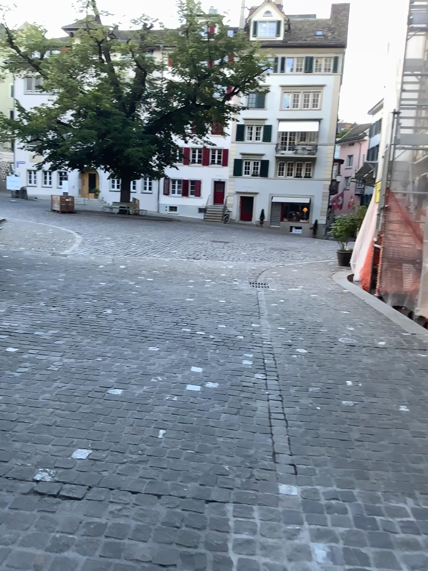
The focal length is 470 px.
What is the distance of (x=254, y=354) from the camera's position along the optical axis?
4391mm

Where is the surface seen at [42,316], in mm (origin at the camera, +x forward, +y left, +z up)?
(4980, 1798, -395)

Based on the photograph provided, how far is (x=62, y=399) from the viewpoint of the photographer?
312cm

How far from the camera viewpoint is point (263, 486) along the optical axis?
7.64 feet

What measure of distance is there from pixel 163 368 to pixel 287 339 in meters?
1.61

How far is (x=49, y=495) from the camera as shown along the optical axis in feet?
6.94

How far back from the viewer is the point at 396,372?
13.3 feet

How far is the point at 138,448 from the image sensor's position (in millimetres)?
2572

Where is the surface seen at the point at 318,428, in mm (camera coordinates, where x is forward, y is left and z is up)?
(2986, -667, -940)

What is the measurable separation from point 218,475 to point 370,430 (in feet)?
3.68

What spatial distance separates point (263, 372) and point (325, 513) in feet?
6.01

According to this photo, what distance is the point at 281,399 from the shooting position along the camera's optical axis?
342 cm

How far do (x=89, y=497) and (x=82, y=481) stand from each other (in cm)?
13

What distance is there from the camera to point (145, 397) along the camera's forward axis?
327 centimetres

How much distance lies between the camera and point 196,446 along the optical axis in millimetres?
2658

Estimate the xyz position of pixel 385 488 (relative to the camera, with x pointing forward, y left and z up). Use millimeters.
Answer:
(2348, -856, -1038)

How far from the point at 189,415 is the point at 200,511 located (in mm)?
972
